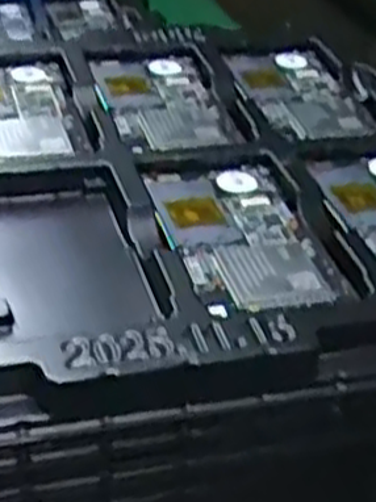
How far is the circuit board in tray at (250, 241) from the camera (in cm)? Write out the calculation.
Edges: (144, 176), (355, 296)
Physical size ≈ 10.9 cm
Apparent size = √((355 - 144)² + (296 - 176)²) = 243 px
Focal length ≈ 950 px
Distance from the camera = focal length · physical size / apparent size = 950 · 10.9 / 243 = 42.6 cm
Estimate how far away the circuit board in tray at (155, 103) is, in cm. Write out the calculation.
Edges: (89, 62), (238, 139)
Physical size ≈ 9.5 cm
Apparent size = √((238 - 89)² + (139 - 62)²) = 168 px
Distance from the camera = focal length · physical size / apparent size = 950 · 9.5 / 168 = 53.7 cm
